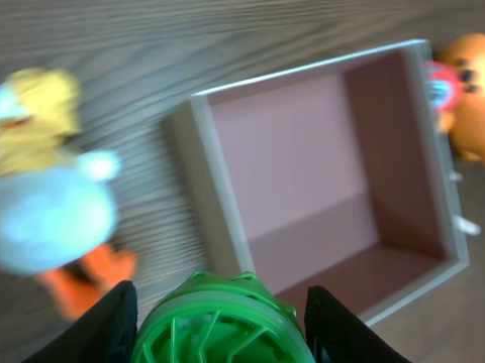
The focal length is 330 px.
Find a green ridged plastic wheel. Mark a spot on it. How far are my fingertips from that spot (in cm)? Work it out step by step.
Where the fingertips would meet: at (221, 298), depth: about 9.5 cm
Green ridged plastic wheel: at (219, 322), depth: about 7.9 cm
Ahead = object depth - fingertip depth = 7.9 - 9.5 = -1.6 cm
Right of the fingertips: about 0.0 cm
Down from the fingertips: about 0.0 cm
Distance = sqrt(ahead^2 + right^2 + down^2) = sqrt((-1.6)^2 + 0.0^2 + 0.0^2) = 1.6 cm
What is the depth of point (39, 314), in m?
0.242
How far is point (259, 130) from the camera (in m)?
0.299
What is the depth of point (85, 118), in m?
0.248
